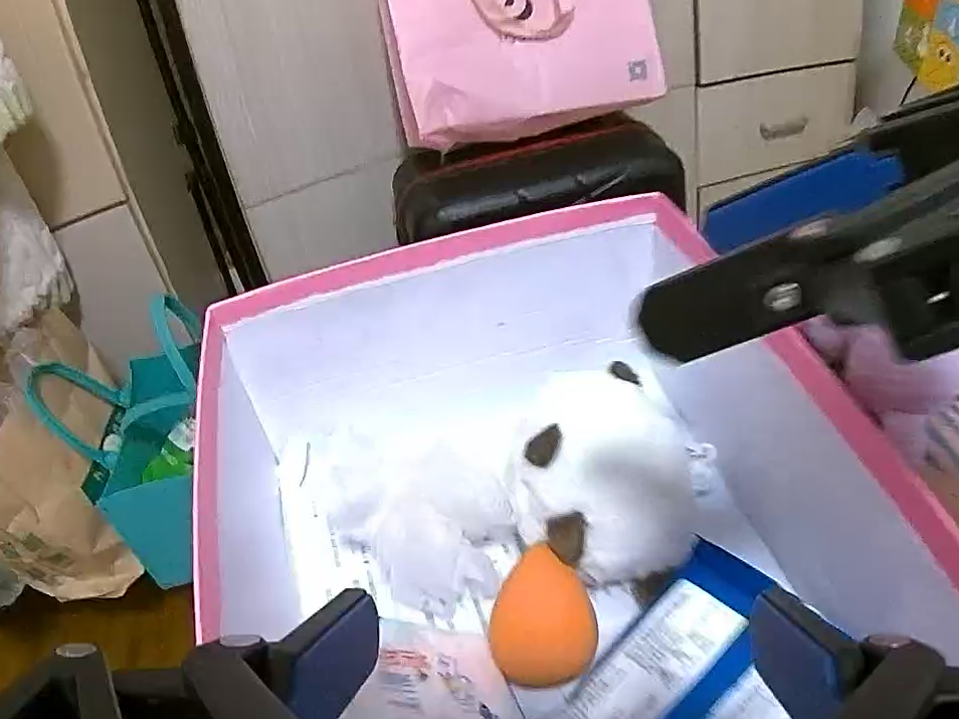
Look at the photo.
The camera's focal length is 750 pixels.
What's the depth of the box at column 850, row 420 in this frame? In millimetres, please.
approx. 228 millimetres
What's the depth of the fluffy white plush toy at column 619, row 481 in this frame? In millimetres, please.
approx. 273 millimetres
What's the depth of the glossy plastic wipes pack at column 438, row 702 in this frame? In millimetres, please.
approx. 229 millimetres
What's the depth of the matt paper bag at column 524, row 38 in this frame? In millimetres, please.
approx. 814 millimetres
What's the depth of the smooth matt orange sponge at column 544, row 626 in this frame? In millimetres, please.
approx. 260 millimetres
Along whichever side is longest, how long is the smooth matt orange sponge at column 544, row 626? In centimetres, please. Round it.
approx. 5 centimetres
